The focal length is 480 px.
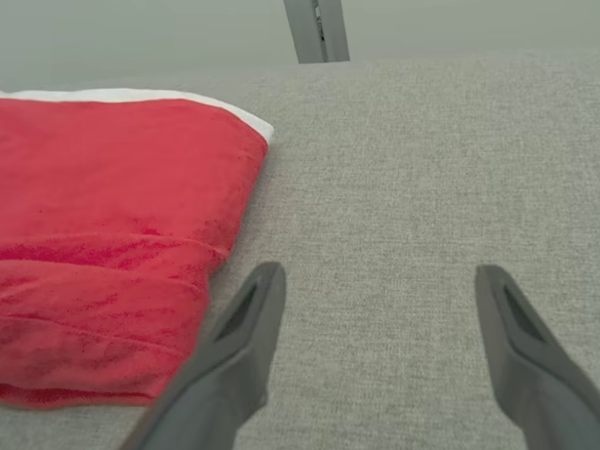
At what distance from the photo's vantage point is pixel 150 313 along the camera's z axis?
0.17m

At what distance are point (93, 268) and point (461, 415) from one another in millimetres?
130

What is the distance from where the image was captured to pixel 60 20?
74.0 cm

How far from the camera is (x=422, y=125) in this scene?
26.4 centimetres

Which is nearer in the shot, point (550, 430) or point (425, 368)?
point (550, 430)

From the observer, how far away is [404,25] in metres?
0.62

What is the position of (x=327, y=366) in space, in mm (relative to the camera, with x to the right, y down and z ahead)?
(9, 48, 164)

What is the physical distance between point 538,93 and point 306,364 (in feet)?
0.71

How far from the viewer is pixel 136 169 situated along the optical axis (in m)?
0.22

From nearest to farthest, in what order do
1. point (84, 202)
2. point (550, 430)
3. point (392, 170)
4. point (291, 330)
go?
1. point (550, 430)
2. point (291, 330)
3. point (84, 202)
4. point (392, 170)

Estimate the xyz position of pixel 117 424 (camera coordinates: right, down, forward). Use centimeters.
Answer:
(-6.1, 6.7, 16.8)

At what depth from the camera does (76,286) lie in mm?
166

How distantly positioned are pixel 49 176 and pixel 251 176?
83 mm

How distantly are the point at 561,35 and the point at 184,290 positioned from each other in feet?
2.00

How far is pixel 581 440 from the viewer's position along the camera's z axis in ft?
0.20

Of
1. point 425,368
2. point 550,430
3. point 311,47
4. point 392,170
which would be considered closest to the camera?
point 550,430

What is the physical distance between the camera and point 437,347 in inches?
6.26

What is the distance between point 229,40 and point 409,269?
59.6 centimetres

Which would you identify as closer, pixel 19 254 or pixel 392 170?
pixel 19 254

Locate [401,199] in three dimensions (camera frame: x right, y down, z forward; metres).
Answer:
(0.047, -0.012, 0.219)

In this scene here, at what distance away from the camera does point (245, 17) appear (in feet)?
2.20

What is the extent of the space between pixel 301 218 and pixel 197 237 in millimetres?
53
